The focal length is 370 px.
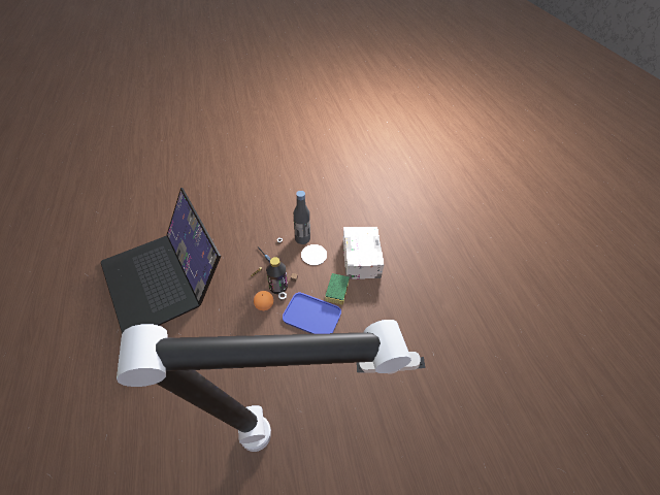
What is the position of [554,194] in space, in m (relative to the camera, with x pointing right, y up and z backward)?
(0.988, 0.234, -1.643)

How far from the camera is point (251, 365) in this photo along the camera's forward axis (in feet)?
1.853

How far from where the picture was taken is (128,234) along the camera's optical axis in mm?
1425

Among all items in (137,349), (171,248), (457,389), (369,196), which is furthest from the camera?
(369,196)

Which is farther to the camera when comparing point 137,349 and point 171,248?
point 171,248

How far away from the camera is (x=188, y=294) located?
125.0 cm

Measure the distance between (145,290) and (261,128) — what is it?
3.372ft

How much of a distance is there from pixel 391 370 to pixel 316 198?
1052mm

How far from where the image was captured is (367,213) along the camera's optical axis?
1533 millimetres

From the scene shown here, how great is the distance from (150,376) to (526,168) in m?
1.788

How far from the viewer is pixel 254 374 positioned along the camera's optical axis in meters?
1.096

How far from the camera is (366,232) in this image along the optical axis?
53.58 inches

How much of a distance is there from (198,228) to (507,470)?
3.665ft

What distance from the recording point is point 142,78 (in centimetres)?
219.1

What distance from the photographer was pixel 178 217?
132.3 cm

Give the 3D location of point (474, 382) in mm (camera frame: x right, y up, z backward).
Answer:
(428, -397, -1101)

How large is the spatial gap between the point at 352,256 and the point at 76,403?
91.1 cm

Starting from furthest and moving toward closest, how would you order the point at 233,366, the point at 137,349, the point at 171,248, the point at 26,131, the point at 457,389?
the point at 26,131, the point at 171,248, the point at 457,389, the point at 233,366, the point at 137,349

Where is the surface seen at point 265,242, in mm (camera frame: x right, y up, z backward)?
(-245, 18, -1419)

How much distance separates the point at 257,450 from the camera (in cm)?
95.6

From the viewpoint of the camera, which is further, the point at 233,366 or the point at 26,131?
the point at 26,131

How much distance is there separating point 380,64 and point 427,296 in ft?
5.724

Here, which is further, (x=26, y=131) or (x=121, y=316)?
(x=26, y=131)
